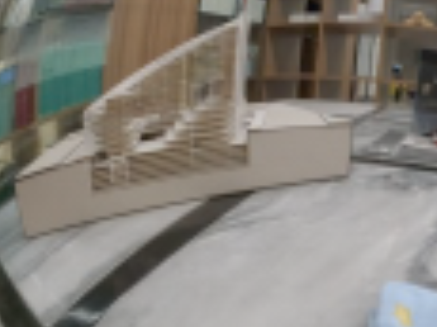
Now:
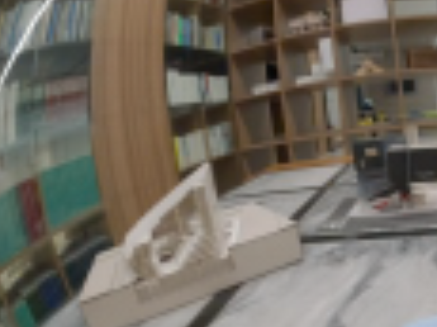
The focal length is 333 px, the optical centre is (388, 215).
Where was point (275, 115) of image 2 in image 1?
[305, 50]
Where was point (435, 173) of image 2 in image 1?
out of view
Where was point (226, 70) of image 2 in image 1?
out of view
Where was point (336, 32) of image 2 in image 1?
out of view
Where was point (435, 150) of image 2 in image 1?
out of view
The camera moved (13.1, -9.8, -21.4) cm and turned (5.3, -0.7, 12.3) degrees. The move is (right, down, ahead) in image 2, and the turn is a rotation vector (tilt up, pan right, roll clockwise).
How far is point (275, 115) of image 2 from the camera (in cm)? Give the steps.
In image 1: (305, 50)
Lens distortion: too large to triangulate
Estimated depth ≈ 375.2 cm
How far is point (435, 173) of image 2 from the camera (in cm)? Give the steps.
In image 1: out of view, so can't triangulate
Estimated depth ≈ 92.1 cm
